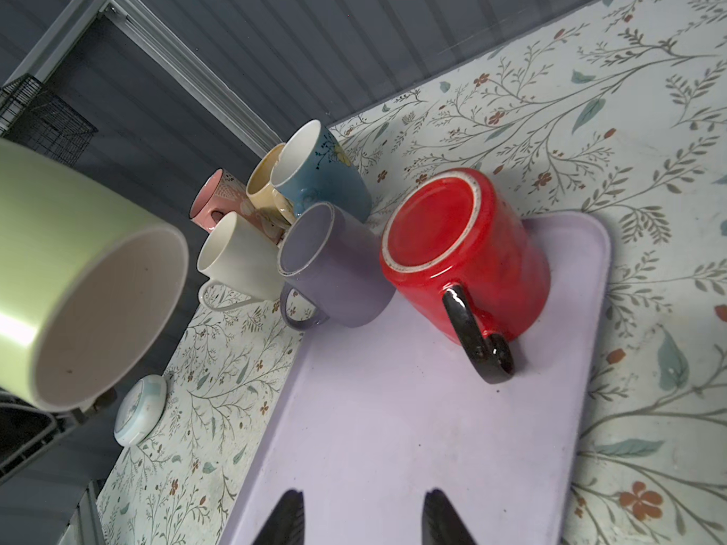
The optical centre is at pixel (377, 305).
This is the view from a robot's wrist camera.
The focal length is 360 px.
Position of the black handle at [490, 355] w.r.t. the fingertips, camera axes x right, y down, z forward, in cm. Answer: (7.2, -2.4, 10.6)
